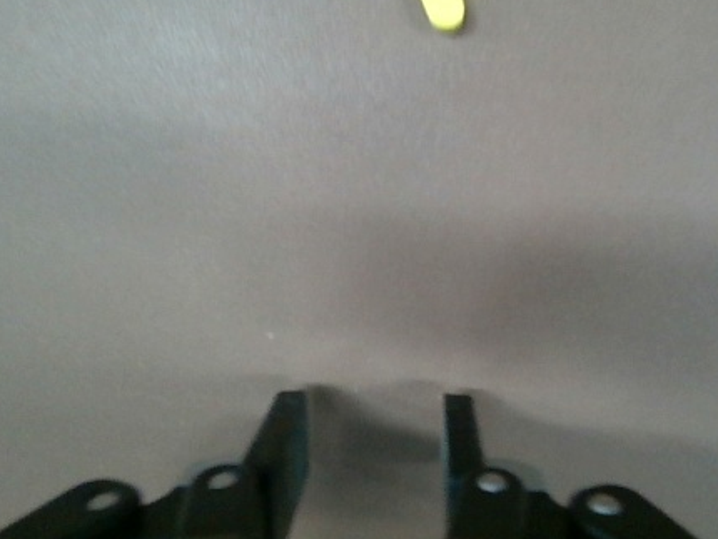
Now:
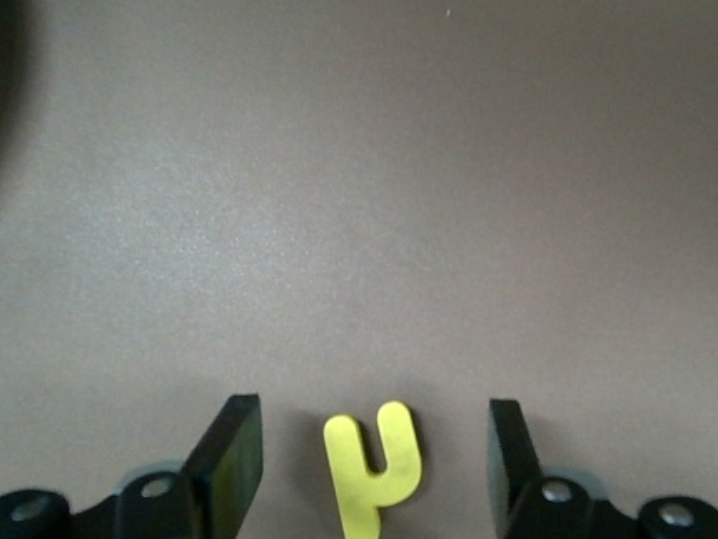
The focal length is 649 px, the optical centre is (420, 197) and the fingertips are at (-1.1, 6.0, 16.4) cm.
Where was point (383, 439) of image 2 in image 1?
out of view
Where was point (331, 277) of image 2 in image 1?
out of view
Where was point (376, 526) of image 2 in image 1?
[460, 1]
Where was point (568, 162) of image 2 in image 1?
out of view
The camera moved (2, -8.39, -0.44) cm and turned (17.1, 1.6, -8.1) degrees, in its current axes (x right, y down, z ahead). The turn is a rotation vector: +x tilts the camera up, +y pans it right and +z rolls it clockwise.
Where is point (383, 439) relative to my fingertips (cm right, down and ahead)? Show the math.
Same point in image 1: out of view, so can't triangulate
Estimated depth ≈ 17.3 cm
Right of the camera = (x − centre x) × depth / focal length = (383 − 420) × 17.3 / 649 = -1.0 cm
Down from the camera = (y − centre y) × depth / focal length = (439 − 197) × 17.3 / 649 = 6.5 cm
From the fingertips = (right, down, depth) − fingertips = (-1.0, 6.5, 17.3) − (-1.1, 6.0, 16.4) = (0.1, 0.5, 0.9) cm
Between the fingers? maybe
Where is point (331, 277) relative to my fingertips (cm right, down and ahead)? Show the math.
Same point in image 1: out of view, so can't triangulate
Estimated depth ≈ 18.8 cm
Right of the camera = (x − centre x) × depth / focal length = (331 − 420) × 18.8 / 649 = -2.6 cm
Down from the camera = (y − centre y) × depth / focal length = (277 − 197) × 18.8 / 649 = 2.3 cm
From the fingertips = (right, down, depth) − fingertips = (-2.6, 2.3, 18.8) − (-1.1, 6.0, 16.4) = (-1.5, -3.7, 2.4) cm
Between the fingers? no
